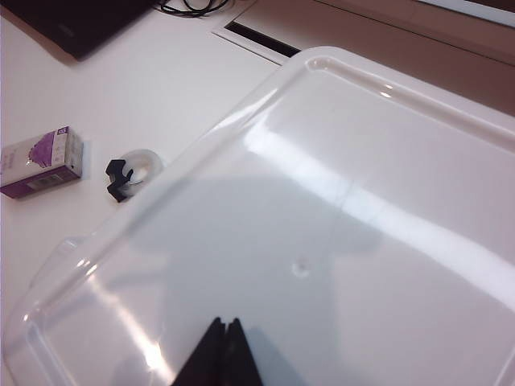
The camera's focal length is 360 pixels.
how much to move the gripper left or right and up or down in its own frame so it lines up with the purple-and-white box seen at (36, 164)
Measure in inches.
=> left: 8.6 inches and down: 3.3 inches
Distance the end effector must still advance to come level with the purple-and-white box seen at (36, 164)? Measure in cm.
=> 25.7 centimetres
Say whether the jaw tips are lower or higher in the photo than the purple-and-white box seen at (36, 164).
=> lower
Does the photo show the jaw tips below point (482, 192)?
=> yes
